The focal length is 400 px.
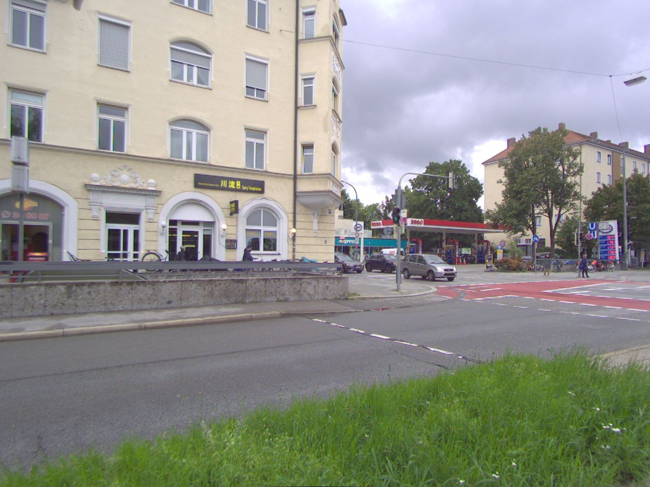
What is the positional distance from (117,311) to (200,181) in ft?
34.8

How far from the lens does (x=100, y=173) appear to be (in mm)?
16645

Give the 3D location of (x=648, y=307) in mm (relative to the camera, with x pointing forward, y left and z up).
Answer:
(11330, -9059, -1731)

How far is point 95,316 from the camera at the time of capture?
8.62 m

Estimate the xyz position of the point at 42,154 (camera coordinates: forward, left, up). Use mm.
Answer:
(15588, 11094, 3384)

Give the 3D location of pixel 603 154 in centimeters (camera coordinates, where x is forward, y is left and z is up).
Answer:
(5830, -4006, 1229)

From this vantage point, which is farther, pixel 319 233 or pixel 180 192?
pixel 319 233

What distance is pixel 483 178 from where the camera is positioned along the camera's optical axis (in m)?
68.5

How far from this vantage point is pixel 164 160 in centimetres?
1793

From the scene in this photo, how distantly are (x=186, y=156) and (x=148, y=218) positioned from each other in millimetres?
3689

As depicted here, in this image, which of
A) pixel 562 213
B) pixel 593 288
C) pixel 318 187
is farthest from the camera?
pixel 562 213

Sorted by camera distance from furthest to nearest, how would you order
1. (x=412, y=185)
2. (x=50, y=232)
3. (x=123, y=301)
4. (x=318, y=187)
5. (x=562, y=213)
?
1. (x=412, y=185)
2. (x=562, y=213)
3. (x=318, y=187)
4. (x=50, y=232)
5. (x=123, y=301)

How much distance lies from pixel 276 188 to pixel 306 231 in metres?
2.77

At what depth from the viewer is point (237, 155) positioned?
19778 millimetres

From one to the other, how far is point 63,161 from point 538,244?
188 ft

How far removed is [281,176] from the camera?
2101 centimetres

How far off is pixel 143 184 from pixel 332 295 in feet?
33.9

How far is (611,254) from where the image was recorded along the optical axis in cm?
4177

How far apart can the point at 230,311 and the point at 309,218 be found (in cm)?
1282

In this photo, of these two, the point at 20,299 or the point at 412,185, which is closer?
the point at 20,299

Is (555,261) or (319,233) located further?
(555,261)

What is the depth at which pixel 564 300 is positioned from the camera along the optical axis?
13.2m

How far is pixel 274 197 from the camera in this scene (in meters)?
20.7
